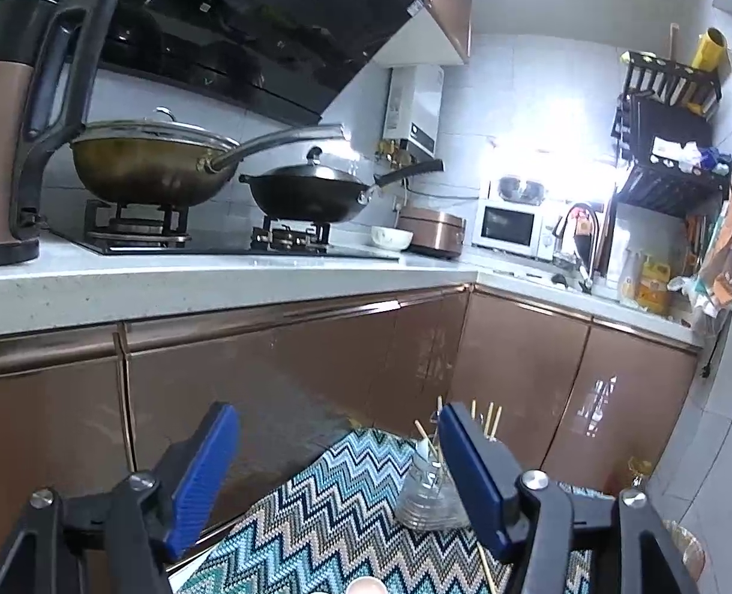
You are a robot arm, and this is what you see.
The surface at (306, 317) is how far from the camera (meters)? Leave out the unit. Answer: 0.507
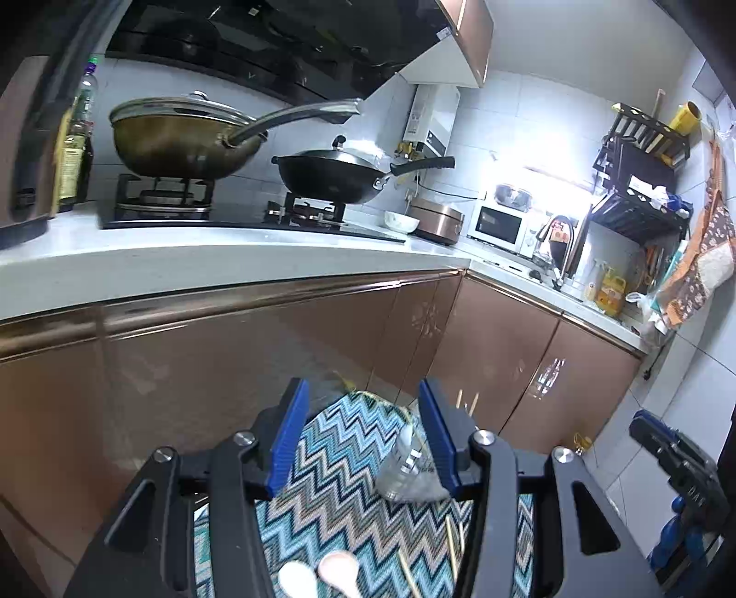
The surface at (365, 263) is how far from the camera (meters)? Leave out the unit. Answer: 0.466
